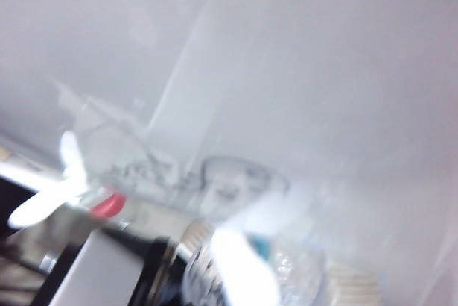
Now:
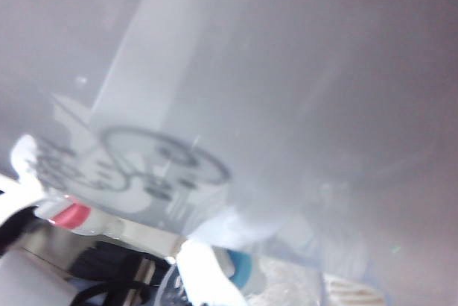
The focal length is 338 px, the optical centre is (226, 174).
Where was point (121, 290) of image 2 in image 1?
[152, 271]
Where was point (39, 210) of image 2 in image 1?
[83, 201]
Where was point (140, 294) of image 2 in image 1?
[168, 271]
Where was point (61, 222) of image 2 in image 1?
[102, 211]
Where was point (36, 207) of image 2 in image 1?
[80, 199]
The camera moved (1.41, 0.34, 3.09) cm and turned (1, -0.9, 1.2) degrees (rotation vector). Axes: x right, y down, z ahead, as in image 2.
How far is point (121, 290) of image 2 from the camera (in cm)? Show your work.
Match in image 1: (152, 271)
Lens distortion: small
With the camera's turn undone = (152, 271) rotated by (-1, 0.9, -1.2) degrees = (159, 279)
Disparity in x = 159 - 121 = 38 px
Pixels from centre = 159 - 226 = -67 px
Depth = (focal length * move right - pixels from centre * move ahead) / disparity = (338 * 1.41 - (-67) * 3.09) / 38 = (476.58 - (-207.03)) / 38 = 683.61 / 38 = 18.0 cm
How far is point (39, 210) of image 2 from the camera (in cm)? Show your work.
Match in image 1: (83, 201)
Lens distortion: small
With the camera's turn undone = (83, 201) rotated by (-1, 0.9, -1.2) degrees = (90, 210)
Disparity in x = 90 - 39 = 51 px
Pixels from centre = 90 - 226 = -136 px
Depth = (focal length * move right - pixels from centre * move ahead) / disparity = (338 * 1.41 - (-136) * 3.09) / 51 = (476.58 - (-420.24)) / 51 = 896.82 / 51 = 17.6 cm
